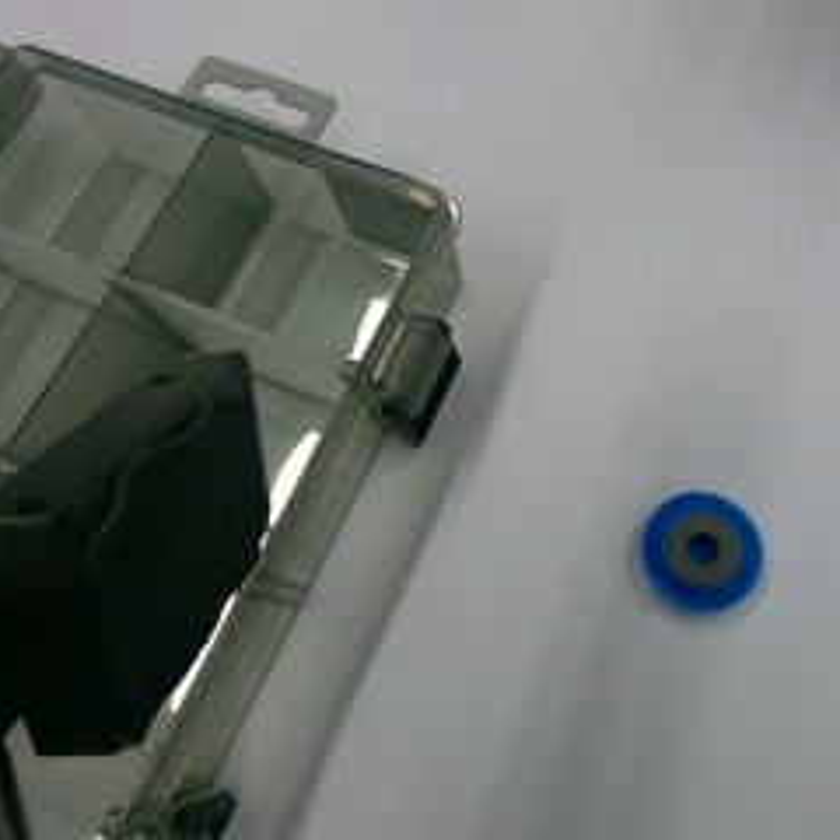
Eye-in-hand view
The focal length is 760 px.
How wide does the hand have to open to take the blue disc? No need to be exact.
0.03 m
How far does the blue disc lie from the point of view of this shot? No need to be exact.
0.19 m
